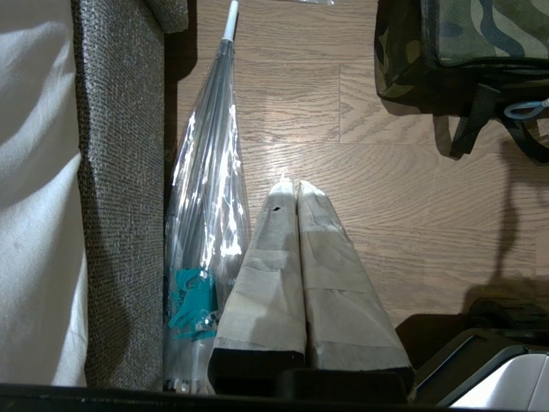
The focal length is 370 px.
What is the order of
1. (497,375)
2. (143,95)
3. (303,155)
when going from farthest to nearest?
(303,155) > (143,95) > (497,375)

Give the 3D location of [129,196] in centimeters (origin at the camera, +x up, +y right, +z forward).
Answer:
(0.9, -13.9, 34.8)

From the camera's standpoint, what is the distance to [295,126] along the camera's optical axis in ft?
1.969

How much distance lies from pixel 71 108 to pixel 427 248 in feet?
1.742

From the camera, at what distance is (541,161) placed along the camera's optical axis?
594 millimetres

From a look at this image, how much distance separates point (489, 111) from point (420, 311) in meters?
0.311

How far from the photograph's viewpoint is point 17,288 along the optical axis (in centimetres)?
18.3

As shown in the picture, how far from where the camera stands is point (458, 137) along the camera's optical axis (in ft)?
1.935

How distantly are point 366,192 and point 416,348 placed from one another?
0.857 ft

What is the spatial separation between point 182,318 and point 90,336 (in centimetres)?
23.0

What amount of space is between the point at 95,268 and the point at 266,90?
41.6 centimetres

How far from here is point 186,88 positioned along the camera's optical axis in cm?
60.1

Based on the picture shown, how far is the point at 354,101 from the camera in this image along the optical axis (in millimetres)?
605

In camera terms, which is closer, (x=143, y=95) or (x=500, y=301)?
(x=143, y=95)

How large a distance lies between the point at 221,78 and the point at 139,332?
0.384 metres

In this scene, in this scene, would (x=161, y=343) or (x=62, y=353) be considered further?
(x=161, y=343)

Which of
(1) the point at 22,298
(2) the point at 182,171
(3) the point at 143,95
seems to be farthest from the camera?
(2) the point at 182,171

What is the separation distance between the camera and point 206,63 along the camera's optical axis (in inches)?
23.76

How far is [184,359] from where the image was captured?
0.502 m

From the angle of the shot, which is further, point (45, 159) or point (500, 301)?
point (500, 301)

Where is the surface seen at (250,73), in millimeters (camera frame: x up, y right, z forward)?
(215, -40, 603)

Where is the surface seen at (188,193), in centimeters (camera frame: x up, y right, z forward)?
(1.8, -12.6, 53.5)

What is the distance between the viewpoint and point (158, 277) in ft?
1.456
